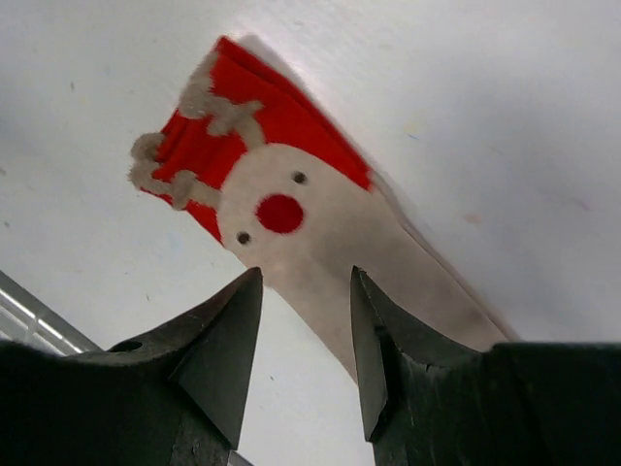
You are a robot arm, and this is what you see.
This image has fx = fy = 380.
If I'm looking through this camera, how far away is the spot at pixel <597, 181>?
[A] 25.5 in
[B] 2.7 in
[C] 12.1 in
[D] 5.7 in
D
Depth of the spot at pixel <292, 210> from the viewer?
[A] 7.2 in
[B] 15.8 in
A
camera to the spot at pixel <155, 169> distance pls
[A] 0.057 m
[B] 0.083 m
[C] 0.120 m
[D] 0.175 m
D
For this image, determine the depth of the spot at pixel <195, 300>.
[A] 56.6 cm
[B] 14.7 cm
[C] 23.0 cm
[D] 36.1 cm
C
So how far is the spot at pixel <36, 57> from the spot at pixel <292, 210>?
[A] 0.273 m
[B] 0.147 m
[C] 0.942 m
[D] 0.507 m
B
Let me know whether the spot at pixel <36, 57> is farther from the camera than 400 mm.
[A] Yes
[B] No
B
